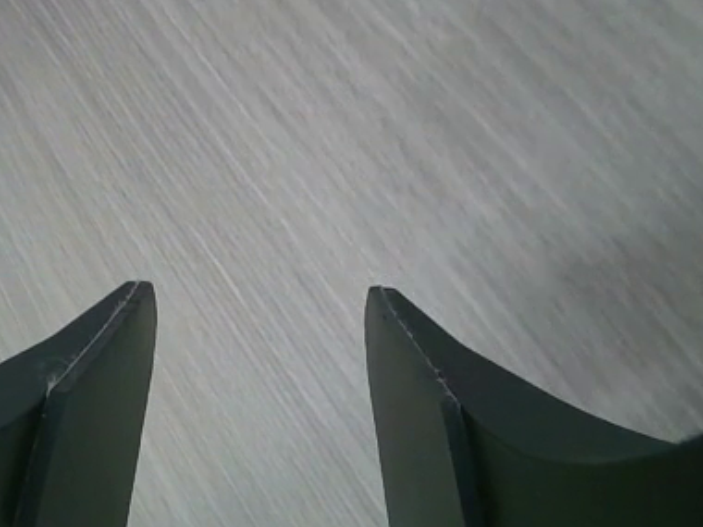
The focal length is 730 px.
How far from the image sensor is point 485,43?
0.825ft

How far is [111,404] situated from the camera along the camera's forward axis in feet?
0.36

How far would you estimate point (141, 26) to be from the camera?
0.32m

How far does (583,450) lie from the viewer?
7.1cm

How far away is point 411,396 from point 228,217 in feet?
0.68

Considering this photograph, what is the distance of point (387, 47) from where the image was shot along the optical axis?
26.7 cm

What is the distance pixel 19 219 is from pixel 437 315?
228 millimetres

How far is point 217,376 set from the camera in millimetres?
305

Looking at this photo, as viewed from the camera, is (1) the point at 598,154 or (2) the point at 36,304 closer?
(1) the point at 598,154

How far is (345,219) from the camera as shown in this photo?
0.28 m

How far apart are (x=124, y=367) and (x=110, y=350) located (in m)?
0.01

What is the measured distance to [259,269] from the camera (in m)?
0.29

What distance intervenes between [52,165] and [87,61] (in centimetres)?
5.5

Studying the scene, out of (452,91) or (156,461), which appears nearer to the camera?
(452,91)

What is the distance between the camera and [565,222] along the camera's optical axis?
0.795ft

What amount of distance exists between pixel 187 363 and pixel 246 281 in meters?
0.05

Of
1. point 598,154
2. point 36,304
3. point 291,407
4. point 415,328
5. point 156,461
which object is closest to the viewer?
point 415,328

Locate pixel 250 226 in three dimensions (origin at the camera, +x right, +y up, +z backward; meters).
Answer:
(-0.042, 0.015, -0.296)

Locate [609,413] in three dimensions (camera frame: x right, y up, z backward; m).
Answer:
(0.080, -0.046, -0.239)

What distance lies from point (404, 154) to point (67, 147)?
17.8 cm

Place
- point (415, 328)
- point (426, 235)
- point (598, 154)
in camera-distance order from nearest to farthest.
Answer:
1. point (415, 328)
2. point (598, 154)
3. point (426, 235)

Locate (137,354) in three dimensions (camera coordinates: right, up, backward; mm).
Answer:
(-39, -16, -129)

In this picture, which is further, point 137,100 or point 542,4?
point 137,100
